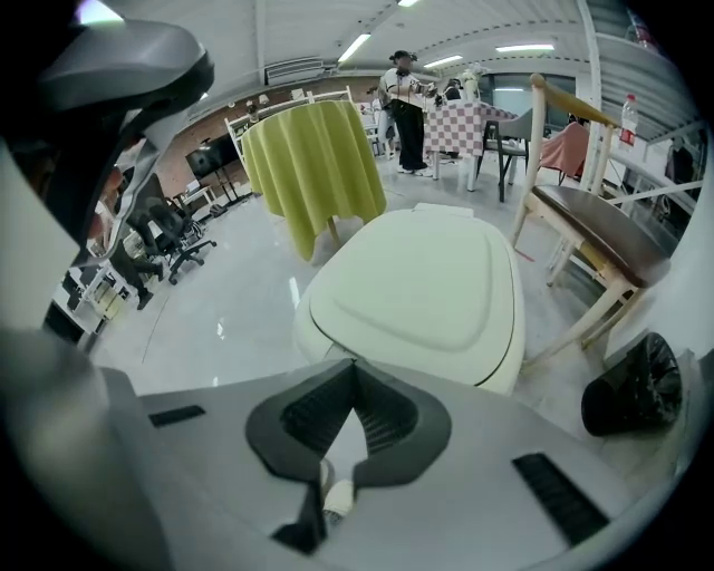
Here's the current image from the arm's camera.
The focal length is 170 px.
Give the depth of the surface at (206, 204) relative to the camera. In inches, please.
Approx. 136.8 inches.
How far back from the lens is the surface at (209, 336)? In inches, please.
Approx. 28.2 inches.
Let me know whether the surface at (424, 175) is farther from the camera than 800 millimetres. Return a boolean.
True
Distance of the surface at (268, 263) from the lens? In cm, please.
Approx. 105.3 centimetres.
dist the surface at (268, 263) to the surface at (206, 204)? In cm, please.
Approx. 466.2 centimetres.
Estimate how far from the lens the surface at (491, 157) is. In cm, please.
Approx. 217.8 centimetres.
